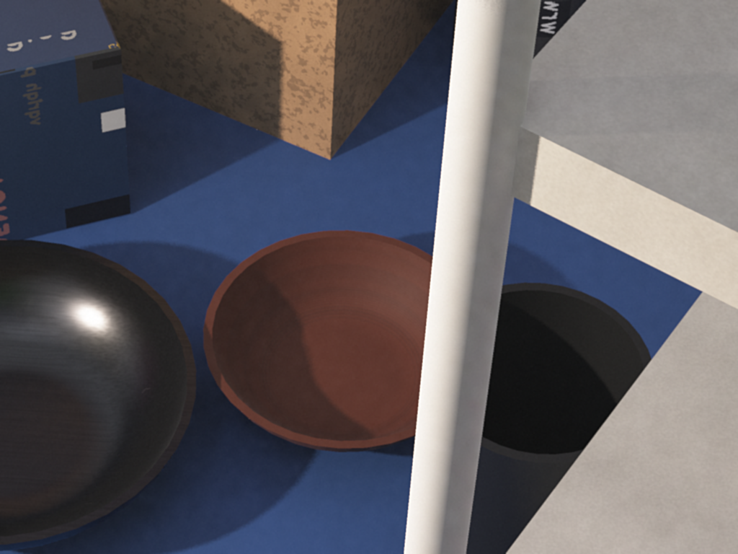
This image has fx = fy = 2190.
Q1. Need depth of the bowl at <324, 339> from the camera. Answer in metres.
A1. It's about 0.766m away.

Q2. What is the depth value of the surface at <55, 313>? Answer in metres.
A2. Its depth is about 0.759m.

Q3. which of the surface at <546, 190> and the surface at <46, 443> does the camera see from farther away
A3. The surface at <46, 443> sits farther back.

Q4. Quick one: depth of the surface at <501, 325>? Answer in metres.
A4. I'd say 0.666m.

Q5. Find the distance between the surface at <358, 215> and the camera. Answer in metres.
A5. Estimated at 0.811m.

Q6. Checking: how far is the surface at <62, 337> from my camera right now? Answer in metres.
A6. Somewhere near 0.757m.

